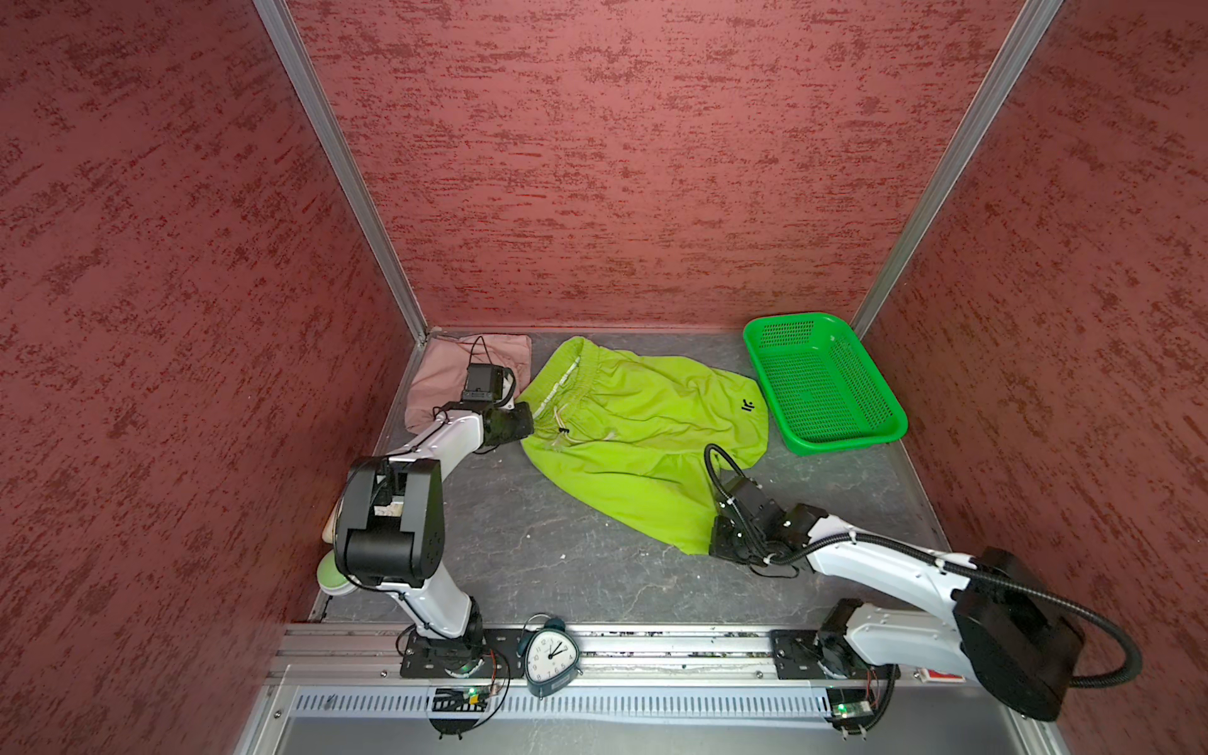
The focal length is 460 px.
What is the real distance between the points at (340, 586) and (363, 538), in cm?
44.7
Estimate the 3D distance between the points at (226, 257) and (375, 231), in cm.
38.7
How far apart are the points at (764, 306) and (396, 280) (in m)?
0.933
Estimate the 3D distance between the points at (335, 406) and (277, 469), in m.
0.182
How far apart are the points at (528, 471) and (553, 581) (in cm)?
22.4
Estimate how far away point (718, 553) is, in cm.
76.6
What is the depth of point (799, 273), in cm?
112.3
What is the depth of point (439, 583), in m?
0.571
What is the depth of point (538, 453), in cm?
95.0
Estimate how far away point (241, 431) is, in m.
0.678
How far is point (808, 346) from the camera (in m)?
1.184
